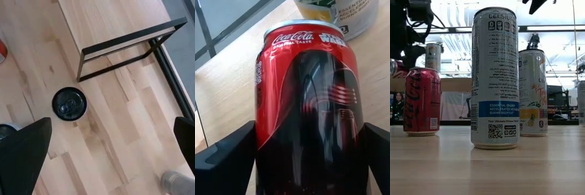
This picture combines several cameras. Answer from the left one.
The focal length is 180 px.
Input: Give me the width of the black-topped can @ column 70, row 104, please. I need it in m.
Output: 0.054 m.
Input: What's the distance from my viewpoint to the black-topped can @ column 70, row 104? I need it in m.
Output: 0.278 m.
